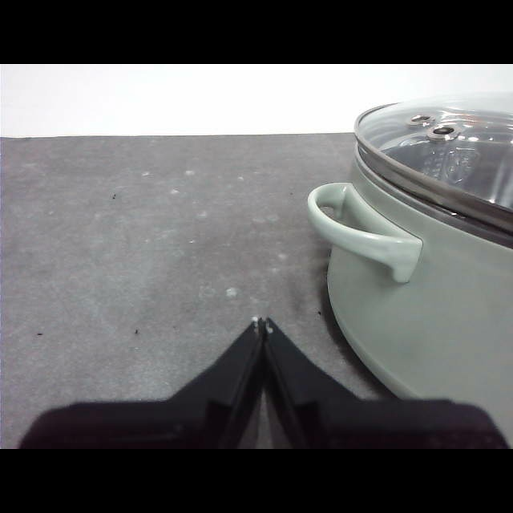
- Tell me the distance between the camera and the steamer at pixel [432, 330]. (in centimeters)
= 18.1
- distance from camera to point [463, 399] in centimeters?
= 17.8
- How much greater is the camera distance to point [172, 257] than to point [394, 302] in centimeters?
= 17.9
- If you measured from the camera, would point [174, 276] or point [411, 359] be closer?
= point [411, 359]
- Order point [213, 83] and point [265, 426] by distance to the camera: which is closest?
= point [265, 426]
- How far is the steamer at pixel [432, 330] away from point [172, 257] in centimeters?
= 26.4
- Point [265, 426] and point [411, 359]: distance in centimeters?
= 9.6
